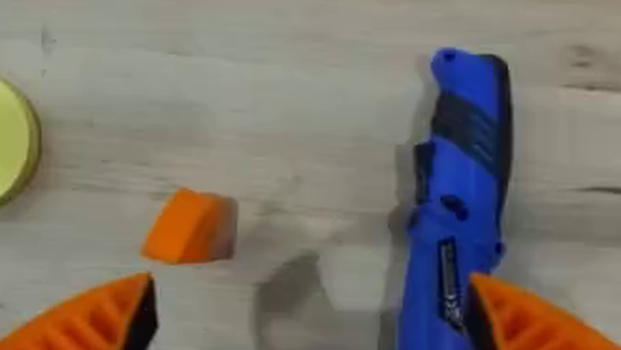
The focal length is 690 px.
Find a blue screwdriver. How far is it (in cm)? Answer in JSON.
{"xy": [463, 157], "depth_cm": 37.4}
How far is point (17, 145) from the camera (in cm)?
41.1
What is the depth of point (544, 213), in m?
0.407
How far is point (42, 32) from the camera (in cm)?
42.7
